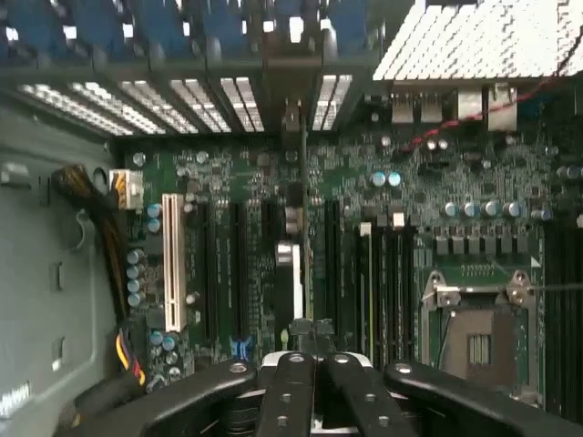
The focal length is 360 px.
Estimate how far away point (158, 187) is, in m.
0.23
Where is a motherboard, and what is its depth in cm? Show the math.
Location: (424, 248)
Endpoints: (128, 253), (543, 268)
Size in pixels = sqrt((543 - 128)**2 + (268 - 253)**2) = 415 px
Real size ~ 27.1 cm
Depth = focal length * real size / size in pixels = 360 * 27.1 / 415 = 23.5 cm
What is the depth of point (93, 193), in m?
0.17
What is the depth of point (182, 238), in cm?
23.0
